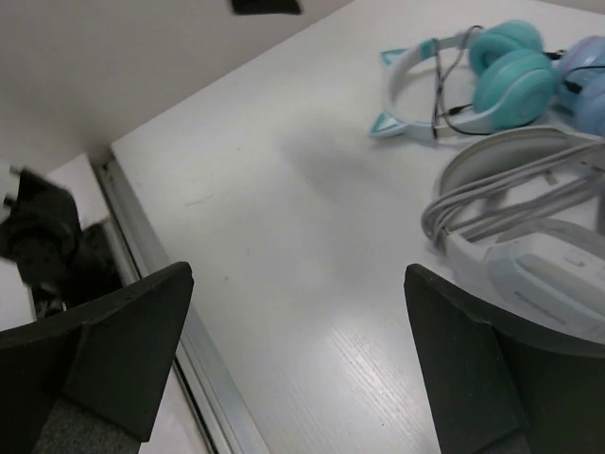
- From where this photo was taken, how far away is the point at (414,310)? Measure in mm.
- 136mm from the camera.
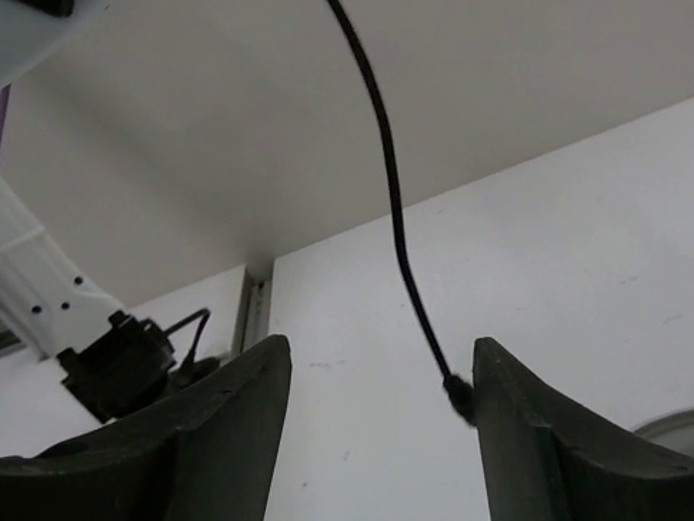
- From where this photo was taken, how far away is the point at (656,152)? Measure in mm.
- 647mm from the camera.
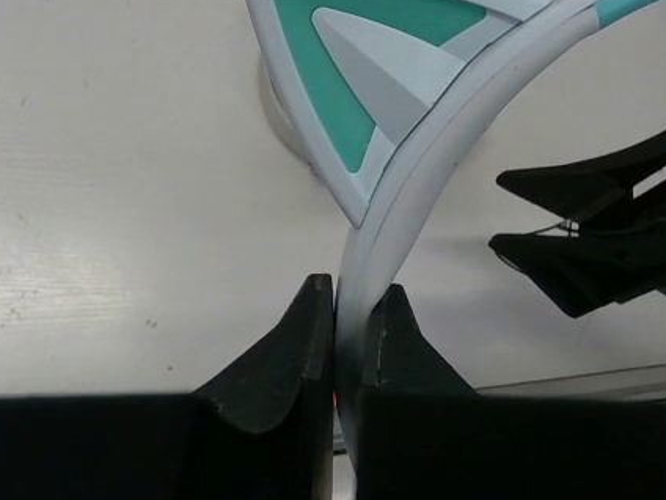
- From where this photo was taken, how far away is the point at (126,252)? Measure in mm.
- 533mm from the camera.
